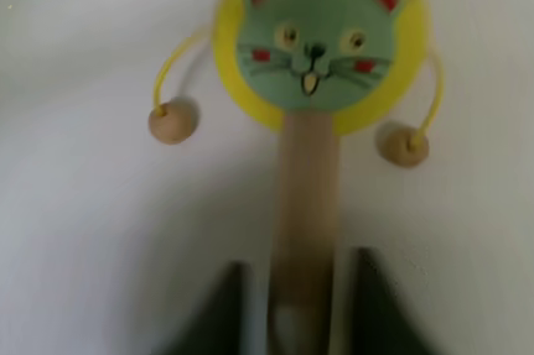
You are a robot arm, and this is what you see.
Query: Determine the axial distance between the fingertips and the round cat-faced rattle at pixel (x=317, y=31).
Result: 0.039 m in the pointing direction.
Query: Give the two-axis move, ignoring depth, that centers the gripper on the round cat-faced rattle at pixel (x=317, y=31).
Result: Move 0.013 m right and 0.049 m up to align with the round cat-faced rattle at pixel (x=317, y=31).
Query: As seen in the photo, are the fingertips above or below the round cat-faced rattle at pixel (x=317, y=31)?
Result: In the photo, the fingertips are below the round cat-faced rattle at pixel (x=317, y=31).
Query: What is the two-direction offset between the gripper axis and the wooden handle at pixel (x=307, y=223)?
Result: Needs 0.009 m right and 0.012 m up to point at the wooden handle at pixel (x=307, y=223).
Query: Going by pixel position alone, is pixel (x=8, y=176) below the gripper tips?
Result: No.
